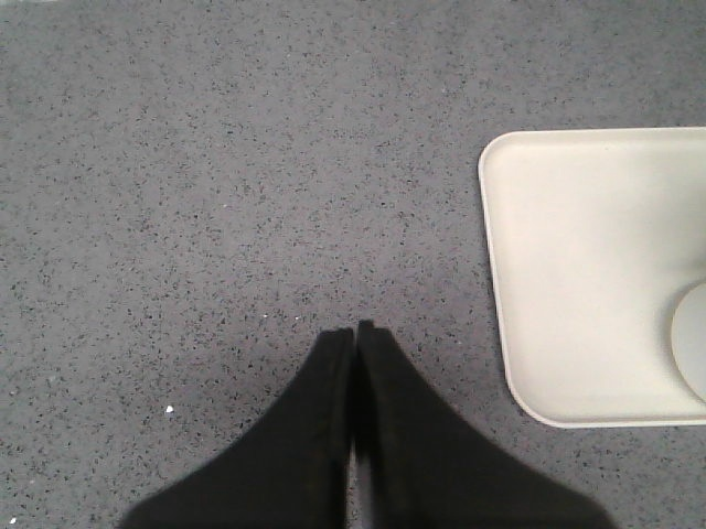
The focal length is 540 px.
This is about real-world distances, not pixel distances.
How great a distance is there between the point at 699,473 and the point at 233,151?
396 mm

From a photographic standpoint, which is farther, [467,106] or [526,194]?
[467,106]

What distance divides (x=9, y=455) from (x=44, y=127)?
0.25m

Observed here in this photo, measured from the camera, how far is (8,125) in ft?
1.48

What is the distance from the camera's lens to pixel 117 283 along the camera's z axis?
0.39 meters

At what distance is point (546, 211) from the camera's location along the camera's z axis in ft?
1.36

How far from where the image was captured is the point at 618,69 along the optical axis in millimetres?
470

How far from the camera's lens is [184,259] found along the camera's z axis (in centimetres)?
40.1

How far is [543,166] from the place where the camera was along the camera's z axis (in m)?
0.43

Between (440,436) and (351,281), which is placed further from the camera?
(351,281)

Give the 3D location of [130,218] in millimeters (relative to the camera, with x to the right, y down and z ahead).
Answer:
(-170, -16, 415)

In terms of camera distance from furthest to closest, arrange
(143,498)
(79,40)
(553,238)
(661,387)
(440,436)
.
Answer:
(79,40)
(553,238)
(661,387)
(143,498)
(440,436)

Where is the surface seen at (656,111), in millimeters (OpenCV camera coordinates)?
(251, -106, 451)

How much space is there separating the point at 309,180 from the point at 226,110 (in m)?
0.10

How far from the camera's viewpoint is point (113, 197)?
42.2 cm

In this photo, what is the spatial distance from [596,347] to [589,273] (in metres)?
0.05

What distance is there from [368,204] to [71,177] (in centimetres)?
23.6

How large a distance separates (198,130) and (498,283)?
26.8 centimetres

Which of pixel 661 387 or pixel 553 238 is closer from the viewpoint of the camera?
pixel 661 387

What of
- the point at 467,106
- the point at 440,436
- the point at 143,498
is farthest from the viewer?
the point at 467,106

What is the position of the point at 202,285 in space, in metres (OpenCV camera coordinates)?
(-0.110, 0.033, 0.393)

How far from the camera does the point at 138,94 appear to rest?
46.2 cm

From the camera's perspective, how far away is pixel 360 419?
0.10m
